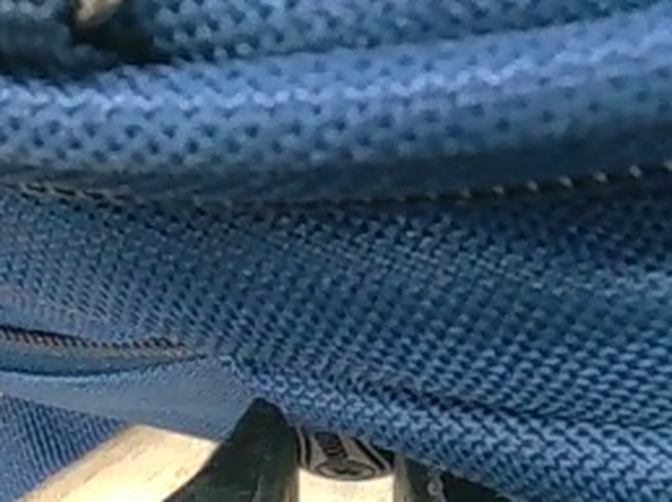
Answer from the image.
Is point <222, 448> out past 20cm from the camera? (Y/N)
N
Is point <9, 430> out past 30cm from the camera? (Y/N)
N
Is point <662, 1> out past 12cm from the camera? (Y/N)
N
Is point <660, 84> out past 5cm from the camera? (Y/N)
Y
